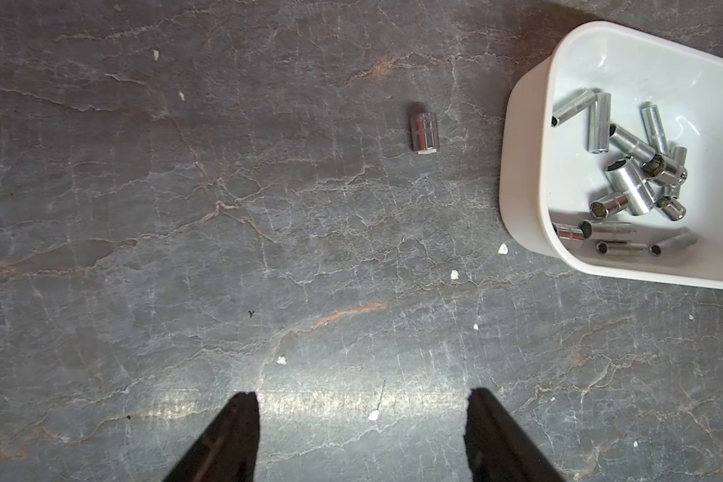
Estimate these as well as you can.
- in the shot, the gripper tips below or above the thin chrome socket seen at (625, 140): below
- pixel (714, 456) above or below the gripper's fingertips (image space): below
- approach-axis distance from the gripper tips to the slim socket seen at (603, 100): 0.254m
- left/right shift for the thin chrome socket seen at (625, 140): 0.232m to the right
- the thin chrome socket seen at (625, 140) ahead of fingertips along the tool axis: 0.241m
